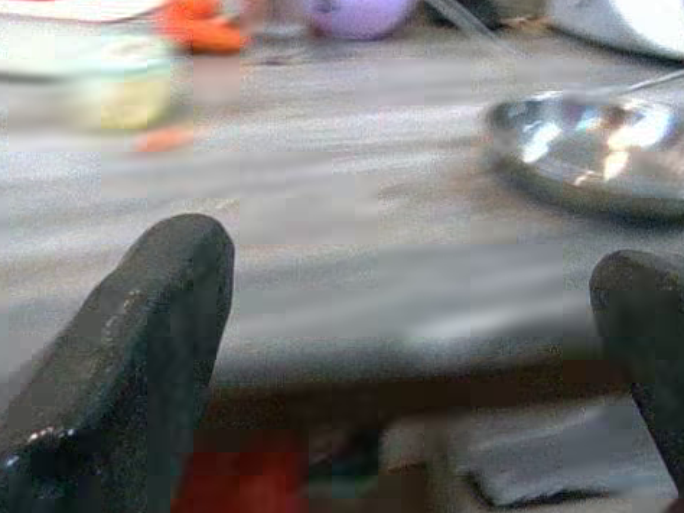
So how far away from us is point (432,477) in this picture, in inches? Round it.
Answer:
35in
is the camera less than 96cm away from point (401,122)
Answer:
yes
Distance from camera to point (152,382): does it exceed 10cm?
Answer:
no
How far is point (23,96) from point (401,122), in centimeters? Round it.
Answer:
29cm
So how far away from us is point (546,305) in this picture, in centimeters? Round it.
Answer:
25cm
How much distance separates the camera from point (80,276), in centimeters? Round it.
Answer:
26cm
